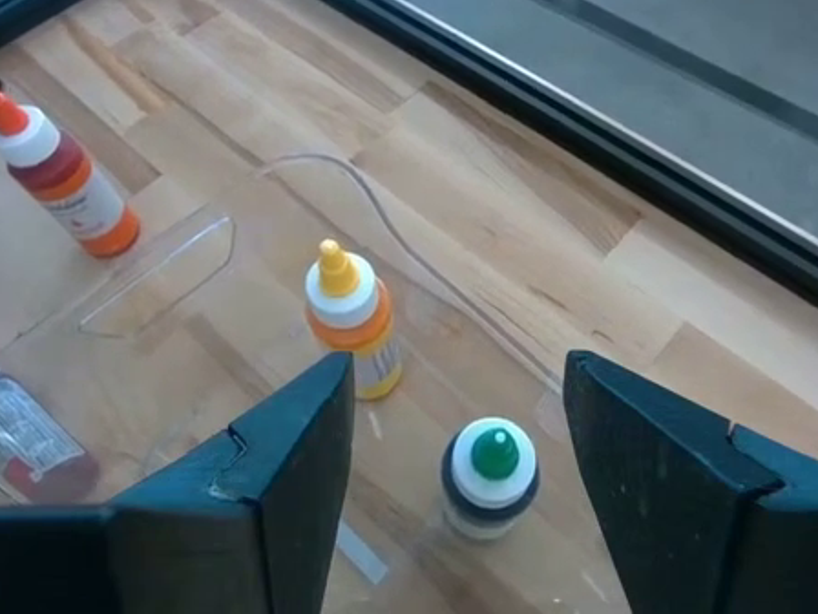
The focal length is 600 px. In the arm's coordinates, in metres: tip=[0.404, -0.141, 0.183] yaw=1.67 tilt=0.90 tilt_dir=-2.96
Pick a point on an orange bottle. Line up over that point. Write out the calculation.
Orange bottle: at (55, 169)
Going straight down, the gripper lands at: (480, 492)
Offset right in the image ≈ -0.199 m
Offset up in the image ≈ 0.157 m
Image right, in the arm's axes = (cos(yaw), sin(yaw)) = (cos(1.67), sin(1.67)) = (-0.099, 0.995)
Image up, in the arm's axes = (-sin(yaw), cos(yaw)) = (-0.995, -0.099)
Move = offset right · image right + offset up · image up = -0.199 · (-0.099, 0.995) + 0.157 · (-0.995, -0.099) = (-0.137, -0.214) m
Target = tip + move = (0.404, -0.141) + (-0.137, -0.214) = (0.267, -0.355) m
Length of the move = √((-0.137)² + (-0.214)²) = 0.254 m
Lined up before moving (within 0.02 m)? 0.254 ≥ 0.02, so no
